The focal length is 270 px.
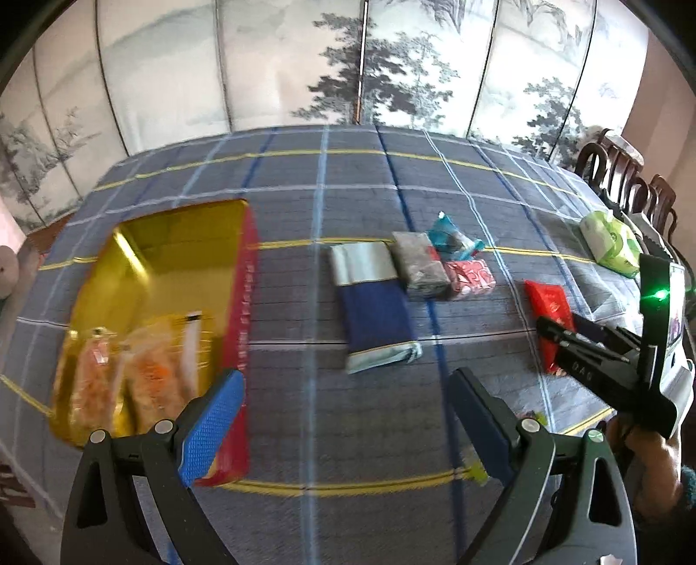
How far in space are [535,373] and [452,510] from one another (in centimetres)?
14.1

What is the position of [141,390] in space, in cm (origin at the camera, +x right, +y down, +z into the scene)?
(-13.8, 6.4, 13.2)

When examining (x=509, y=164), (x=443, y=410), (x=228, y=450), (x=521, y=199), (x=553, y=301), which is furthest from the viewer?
(x=509, y=164)

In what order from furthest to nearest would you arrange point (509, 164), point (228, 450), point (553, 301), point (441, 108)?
1. point (441, 108)
2. point (509, 164)
3. point (553, 301)
4. point (228, 450)

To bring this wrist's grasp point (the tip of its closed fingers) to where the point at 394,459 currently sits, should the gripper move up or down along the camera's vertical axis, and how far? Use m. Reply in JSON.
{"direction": "down", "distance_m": 0.077}

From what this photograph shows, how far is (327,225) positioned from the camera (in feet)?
0.928

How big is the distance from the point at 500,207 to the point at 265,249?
327 millimetres

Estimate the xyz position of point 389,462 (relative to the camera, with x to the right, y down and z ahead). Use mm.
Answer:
(29, 113, 156)

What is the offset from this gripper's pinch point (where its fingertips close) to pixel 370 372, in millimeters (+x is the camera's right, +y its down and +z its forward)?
(18, 22, 64)

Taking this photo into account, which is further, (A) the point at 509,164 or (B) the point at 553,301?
(A) the point at 509,164

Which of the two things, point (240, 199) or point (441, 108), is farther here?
point (441, 108)

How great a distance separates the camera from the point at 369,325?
199 mm

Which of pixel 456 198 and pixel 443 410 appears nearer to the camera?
pixel 443 410

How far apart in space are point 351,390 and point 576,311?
27.9 cm

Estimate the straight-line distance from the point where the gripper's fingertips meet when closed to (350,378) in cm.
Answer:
6.6

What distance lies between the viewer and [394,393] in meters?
0.185

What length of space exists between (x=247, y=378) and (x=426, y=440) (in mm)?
138

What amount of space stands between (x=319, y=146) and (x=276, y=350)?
14.17 inches

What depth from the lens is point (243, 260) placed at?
0.195m

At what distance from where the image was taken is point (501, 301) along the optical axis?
0.237m

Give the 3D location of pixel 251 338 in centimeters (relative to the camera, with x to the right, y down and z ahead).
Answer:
(-7.7, 3.5, 20.4)

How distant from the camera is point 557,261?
278mm

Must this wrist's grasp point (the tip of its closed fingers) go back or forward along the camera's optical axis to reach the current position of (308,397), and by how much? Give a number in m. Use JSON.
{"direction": "forward", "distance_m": 0.050}

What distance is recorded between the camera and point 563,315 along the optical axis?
20.8 cm

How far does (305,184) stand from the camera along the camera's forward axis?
13.01 inches

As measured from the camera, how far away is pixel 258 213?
0.293 meters

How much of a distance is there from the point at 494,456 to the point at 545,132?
55.96 inches
